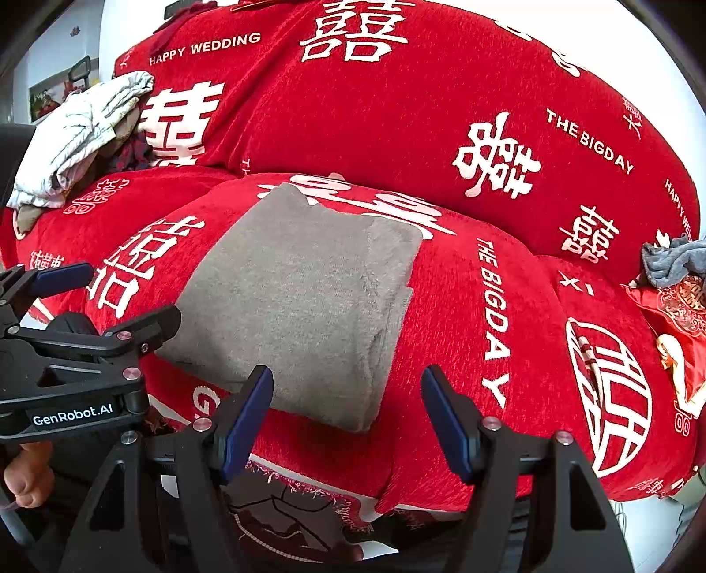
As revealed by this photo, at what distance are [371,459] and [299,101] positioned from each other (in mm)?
660

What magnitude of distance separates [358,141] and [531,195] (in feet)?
1.30

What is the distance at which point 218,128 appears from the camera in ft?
1.81

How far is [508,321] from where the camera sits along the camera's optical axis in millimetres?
294

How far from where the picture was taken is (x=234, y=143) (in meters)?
0.58

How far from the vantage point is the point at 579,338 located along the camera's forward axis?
0.32 m

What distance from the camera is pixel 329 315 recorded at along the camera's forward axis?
0.709ft

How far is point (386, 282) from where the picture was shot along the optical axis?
0.23 metres

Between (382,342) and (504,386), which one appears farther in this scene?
(504,386)

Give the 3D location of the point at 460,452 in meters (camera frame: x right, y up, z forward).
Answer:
(0.035, -0.046, 0.069)

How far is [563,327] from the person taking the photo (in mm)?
317

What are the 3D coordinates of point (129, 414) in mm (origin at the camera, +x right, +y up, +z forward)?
(-80, -42, 70)

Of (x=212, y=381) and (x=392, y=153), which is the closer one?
(x=212, y=381)

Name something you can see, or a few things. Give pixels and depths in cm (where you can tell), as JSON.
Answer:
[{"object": "white wall", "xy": [62, 57]}, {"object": "grey cloth", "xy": [671, 260]}, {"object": "red wedding throw", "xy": [486, 110], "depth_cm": 40.7}]

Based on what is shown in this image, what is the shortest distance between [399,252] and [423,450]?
0.19 m

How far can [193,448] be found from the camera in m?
0.06

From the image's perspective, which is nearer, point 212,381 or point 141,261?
point 212,381

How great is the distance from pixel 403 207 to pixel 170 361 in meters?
0.47
